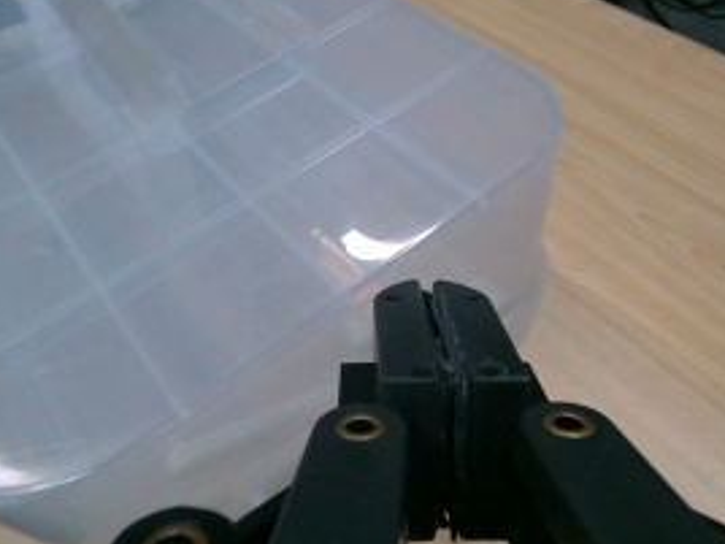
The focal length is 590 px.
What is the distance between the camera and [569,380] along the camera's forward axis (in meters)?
0.304

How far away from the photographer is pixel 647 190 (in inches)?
14.86

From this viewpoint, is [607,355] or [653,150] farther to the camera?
[653,150]

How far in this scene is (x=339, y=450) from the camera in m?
0.065

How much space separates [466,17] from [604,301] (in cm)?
31.1

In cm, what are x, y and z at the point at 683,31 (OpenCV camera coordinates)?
(86.0, -64.5, 155.9)

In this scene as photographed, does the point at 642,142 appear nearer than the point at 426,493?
No

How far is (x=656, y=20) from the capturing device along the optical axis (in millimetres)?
1598

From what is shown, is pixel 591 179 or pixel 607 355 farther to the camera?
pixel 591 179

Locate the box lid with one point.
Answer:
(142, 190)

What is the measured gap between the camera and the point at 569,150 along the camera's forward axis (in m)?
0.407

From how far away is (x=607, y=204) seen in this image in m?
0.374

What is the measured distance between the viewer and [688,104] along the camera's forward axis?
42.5 cm

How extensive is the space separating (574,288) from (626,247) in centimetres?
4.6

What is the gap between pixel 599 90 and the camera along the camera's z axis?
0.443 meters

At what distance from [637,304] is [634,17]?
0.300m

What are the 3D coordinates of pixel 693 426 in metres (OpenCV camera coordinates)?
(0.164, 0.076, 0.282)
